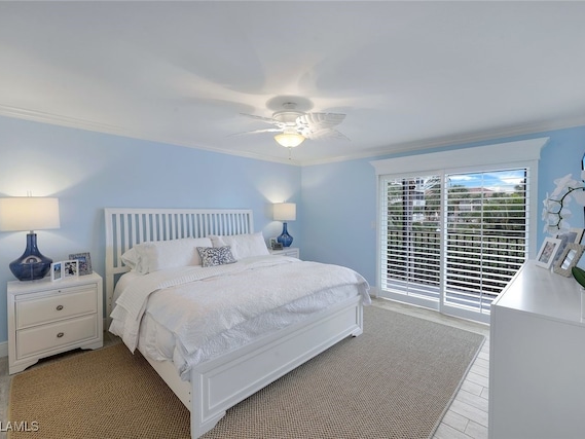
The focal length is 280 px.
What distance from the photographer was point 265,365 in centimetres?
219

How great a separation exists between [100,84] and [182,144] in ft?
5.61

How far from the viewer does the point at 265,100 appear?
2438mm

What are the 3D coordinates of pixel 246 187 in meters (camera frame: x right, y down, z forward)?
(-0.77, -0.53, 4.70)

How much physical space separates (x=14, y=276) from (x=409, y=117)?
415 cm

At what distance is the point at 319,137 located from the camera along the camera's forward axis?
9.13 ft

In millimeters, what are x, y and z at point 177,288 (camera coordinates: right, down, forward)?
(-971, 583, 2394)

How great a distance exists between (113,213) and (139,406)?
2.15 meters

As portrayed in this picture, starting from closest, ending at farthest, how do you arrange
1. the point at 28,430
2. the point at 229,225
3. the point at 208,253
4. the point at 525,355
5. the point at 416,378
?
the point at 525,355, the point at 28,430, the point at 416,378, the point at 208,253, the point at 229,225

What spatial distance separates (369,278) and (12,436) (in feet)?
13.6

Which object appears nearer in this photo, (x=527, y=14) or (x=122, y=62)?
(x=527, y=14)

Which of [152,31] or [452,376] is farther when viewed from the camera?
[452,376]

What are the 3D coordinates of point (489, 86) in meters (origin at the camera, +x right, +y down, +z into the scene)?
(1.54, -1.04, 2.17)

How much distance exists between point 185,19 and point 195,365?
6.38 ft

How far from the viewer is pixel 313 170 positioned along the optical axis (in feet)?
17.7

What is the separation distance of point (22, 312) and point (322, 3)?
328 cm

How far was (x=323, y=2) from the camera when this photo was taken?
1319 millimetres

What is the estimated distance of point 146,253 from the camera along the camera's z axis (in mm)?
3045

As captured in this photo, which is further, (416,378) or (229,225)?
(229,225)

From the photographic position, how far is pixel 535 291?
152 centimetres

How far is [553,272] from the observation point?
1.99m

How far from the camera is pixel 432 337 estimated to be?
10.2 ft

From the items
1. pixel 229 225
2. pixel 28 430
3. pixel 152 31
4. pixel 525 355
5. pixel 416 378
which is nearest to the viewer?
pixel 525 355
